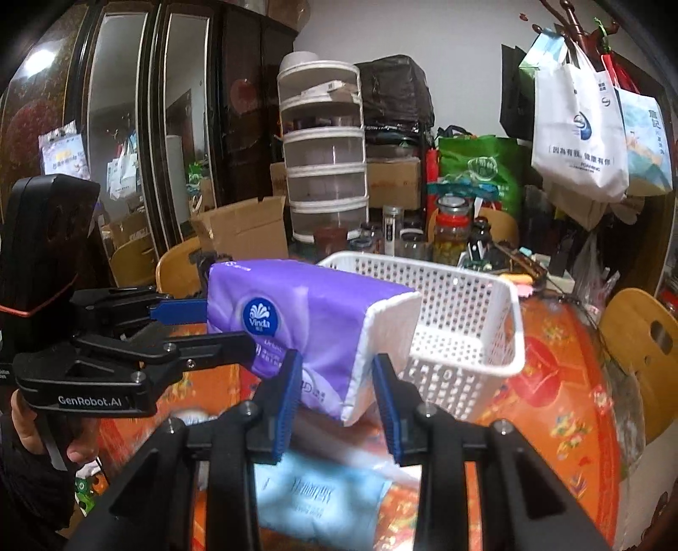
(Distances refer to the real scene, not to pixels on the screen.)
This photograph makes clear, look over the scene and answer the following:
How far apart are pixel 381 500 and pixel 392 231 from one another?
63.7 centimetres

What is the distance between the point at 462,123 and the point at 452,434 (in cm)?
160.0

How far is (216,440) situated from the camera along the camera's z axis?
0.062 meters

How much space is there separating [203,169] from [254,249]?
4.562 feet

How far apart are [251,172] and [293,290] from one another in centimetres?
134.2

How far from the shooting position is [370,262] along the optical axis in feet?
1.470

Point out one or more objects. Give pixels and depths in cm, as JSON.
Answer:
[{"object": "light blue soft packet", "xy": [316, 496], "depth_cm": 18.5}, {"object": "cardboard box", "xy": [242, 229], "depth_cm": 59.1}]

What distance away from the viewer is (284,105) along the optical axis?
579 millimetres

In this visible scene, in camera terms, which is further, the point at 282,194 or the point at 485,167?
the point at 282,194

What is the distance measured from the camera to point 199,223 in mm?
535

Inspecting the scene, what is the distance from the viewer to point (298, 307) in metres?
0.122

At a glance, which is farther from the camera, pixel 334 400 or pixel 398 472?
pixel 398 472

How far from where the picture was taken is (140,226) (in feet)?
3.273

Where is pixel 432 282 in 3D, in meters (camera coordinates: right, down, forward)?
(0.156, -0.014, 0.405)

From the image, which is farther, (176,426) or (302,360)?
(302,360)

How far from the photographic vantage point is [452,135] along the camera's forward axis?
1.149 meters

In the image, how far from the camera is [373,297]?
12.1cm

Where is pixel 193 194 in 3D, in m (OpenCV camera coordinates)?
(-1.162, -0.782, 1.781)
